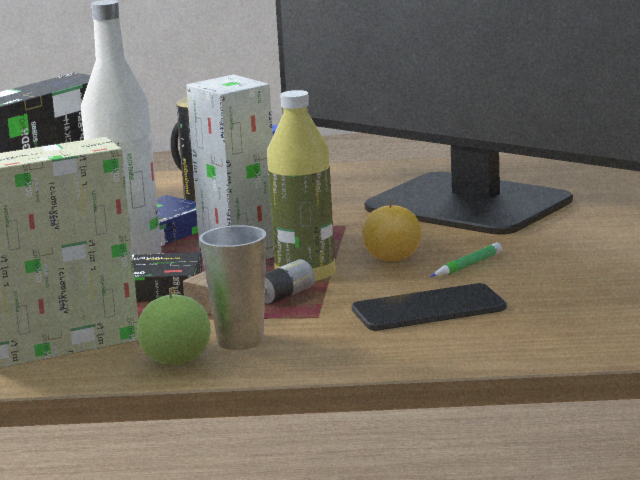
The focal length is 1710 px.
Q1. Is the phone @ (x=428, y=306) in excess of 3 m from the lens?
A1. no

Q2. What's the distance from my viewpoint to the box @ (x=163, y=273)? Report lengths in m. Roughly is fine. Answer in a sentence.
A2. The distance between the lens and the box @ (x=163, y=273) is 1.8 m.

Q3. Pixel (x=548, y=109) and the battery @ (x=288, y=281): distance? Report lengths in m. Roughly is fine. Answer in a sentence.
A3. From pixel (x=548, y=109) to the battery @ (x=288, y=281) it is 0.4 m.

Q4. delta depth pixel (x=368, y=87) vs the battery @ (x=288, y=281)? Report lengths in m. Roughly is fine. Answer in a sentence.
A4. From the viewpoint, pixel (x=368, y=87) is farther than the battery @ (x=288, y=281) by approximately 0.3 m.

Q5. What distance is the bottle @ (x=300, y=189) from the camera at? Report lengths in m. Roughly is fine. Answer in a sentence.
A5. The bottle @ (x=300, y=189) is at a depth of 1.8 m.

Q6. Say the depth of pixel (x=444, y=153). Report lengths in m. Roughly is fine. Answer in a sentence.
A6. Looking through the camera, pixel (x=444, y=153) is about 4.9 m away.

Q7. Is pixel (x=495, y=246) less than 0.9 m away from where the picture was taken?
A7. no

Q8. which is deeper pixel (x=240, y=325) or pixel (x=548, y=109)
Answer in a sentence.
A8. Comparing pixel (x=240, y=325) with pixel (x=548, y=109), the object at greater depth is pixel (x=548, y=109).

